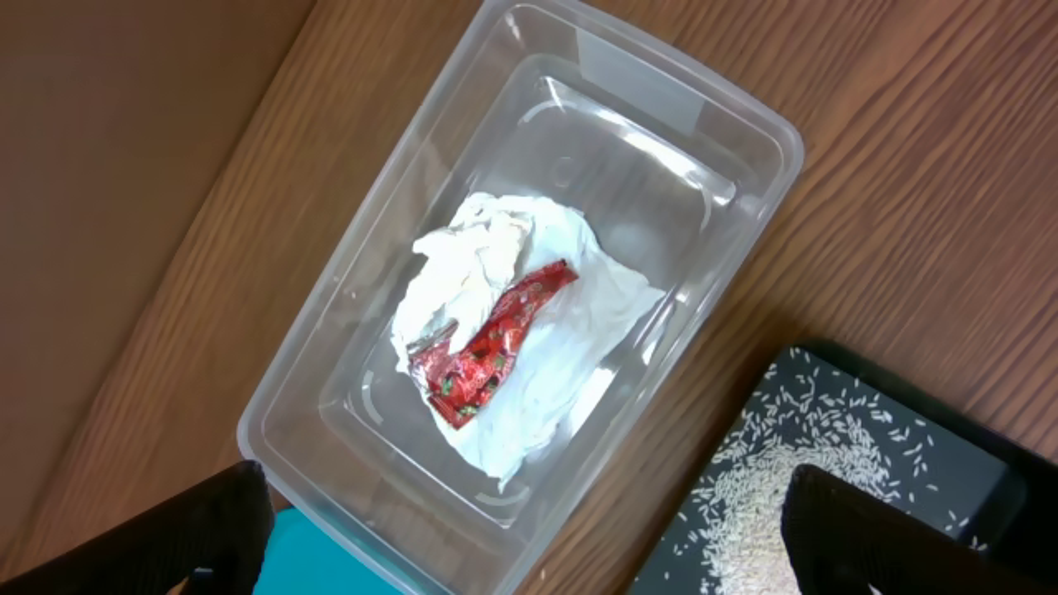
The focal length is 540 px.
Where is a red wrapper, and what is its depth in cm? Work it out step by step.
Location: (495, 331)
Opposite edges: (430, 400), (566, 263)
Span in the image = √((566 − 430)² + (400 − 263)²) = 193 px
Actual span ≈ 13.4 cm
Depth = focal length × actual span ÷ span in the image = 540 × 13.4 ÷ 193 = 37.5 cm
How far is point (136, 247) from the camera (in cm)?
41.3
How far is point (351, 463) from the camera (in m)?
0.415
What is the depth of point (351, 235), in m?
0.303
